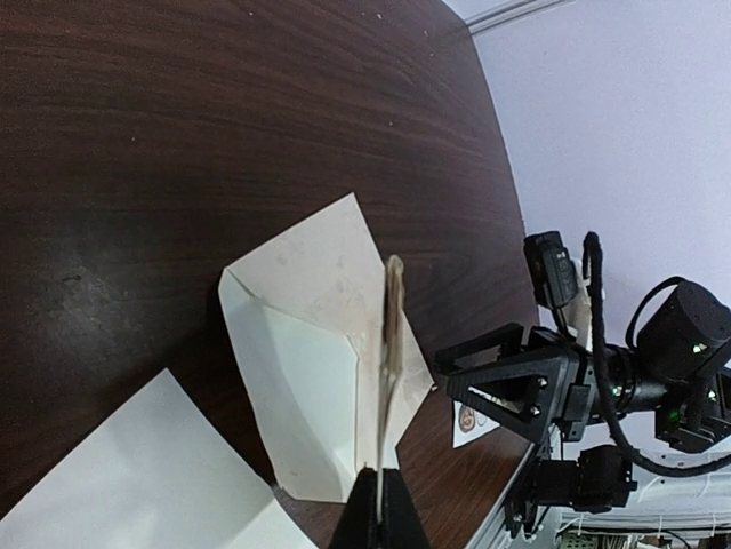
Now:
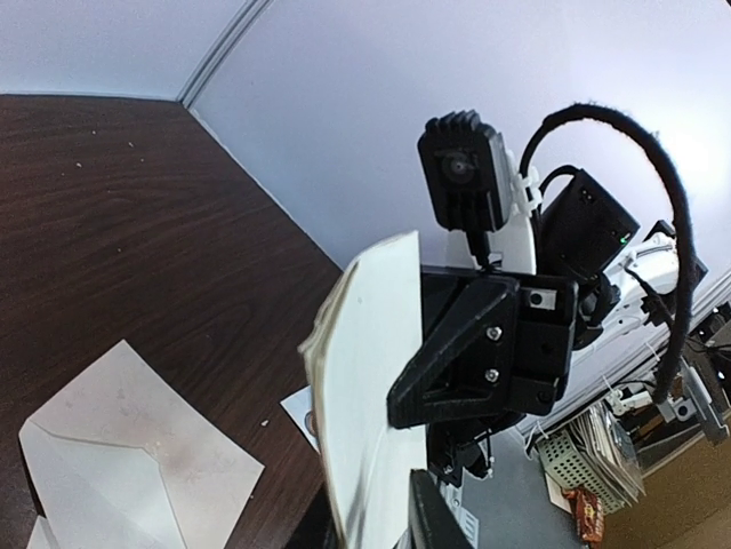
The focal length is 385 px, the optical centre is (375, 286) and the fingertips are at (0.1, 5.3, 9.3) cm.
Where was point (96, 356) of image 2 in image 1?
[324, 205]
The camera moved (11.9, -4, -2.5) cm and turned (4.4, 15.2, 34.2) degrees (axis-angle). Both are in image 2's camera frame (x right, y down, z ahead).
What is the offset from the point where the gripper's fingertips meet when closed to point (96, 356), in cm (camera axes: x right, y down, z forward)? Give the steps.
Match in image 1: (324, 205)
Lens distortion: too large to triangulate
Depth by eye ≈ 24.3 cm
Right of the camera ≈ -21.8 cm
Down from the camera ≈ 5.4 cm
From the fingertips = (right, down, depth) − fingertips = (-21.8, 5.4, 24.3) − (0.1, 5.3, 9.3) = (-21.9, 0.1, 15.0) cm
Between the fingers? no
